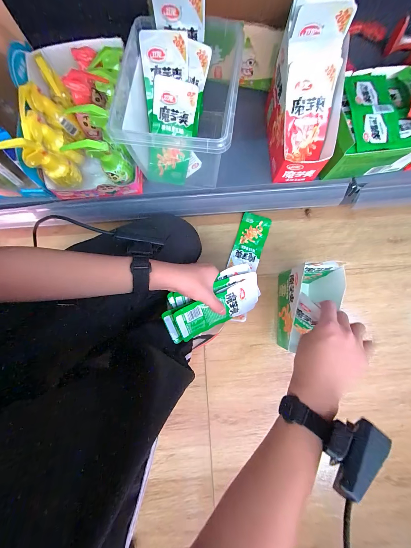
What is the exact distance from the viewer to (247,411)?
1.479 feet

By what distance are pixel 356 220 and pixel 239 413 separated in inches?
20.95

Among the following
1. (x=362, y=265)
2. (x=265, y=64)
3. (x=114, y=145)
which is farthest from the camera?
(x=362, y=265)

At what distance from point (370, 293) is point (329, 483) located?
406 mm

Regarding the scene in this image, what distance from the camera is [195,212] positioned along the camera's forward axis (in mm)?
410

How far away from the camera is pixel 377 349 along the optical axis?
471 mm

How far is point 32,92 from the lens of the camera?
315 millimetres

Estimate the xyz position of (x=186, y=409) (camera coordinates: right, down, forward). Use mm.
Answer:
(-42, 294, 458)

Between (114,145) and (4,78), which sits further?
(4,78)

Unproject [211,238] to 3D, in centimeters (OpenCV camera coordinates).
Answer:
(1.6, -8.9, 52.0)

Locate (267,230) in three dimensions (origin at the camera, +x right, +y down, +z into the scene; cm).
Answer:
(14.9, -10.6, 50.9)

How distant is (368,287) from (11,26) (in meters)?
0.81

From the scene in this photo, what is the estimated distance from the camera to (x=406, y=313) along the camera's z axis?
1.584 feet

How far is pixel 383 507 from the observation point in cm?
41.7

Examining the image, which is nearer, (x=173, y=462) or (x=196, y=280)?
(x=196, y=280)

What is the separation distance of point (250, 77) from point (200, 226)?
0.30 m

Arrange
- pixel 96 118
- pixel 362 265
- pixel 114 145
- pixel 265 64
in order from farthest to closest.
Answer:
pixel 362 265 → pixel 265 64 → pixel 114 145 → pixel 96 118

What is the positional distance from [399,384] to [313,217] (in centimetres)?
41.6

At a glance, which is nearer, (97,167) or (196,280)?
(196,280)

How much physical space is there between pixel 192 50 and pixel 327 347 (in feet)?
1.54

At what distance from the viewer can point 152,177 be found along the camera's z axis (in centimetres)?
38.4

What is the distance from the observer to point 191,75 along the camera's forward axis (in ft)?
1.09

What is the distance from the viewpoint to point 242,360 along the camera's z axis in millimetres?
471
